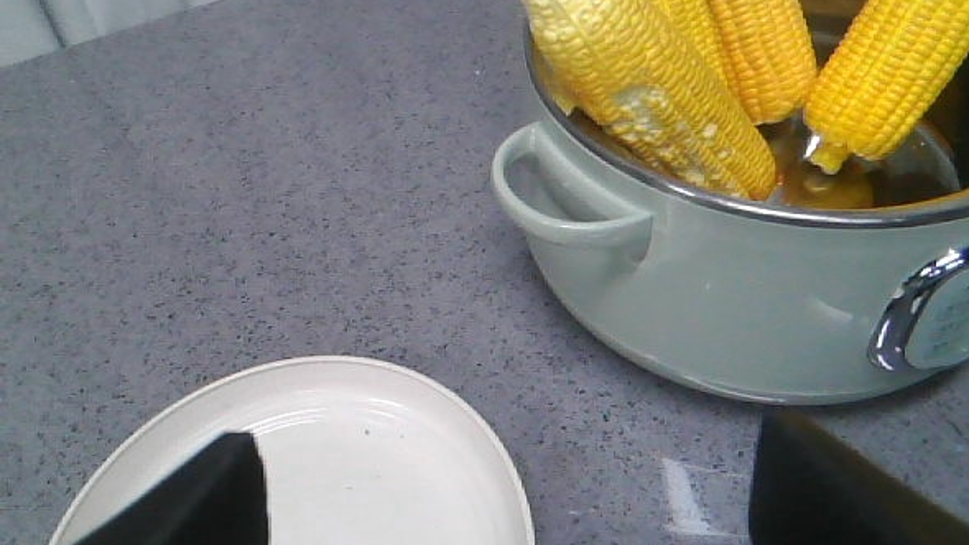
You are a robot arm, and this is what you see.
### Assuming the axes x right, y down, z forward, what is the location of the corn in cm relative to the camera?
(18.4, -11.6, 35.6)

